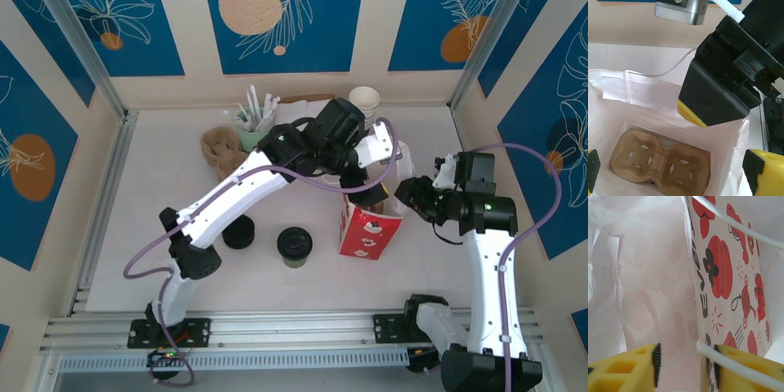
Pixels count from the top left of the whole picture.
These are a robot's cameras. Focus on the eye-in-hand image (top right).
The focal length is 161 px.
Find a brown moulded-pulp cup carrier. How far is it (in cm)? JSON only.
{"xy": [659, 163], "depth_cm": 36.4}
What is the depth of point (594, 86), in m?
0.222
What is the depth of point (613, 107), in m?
0.288
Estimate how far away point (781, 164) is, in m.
0.070
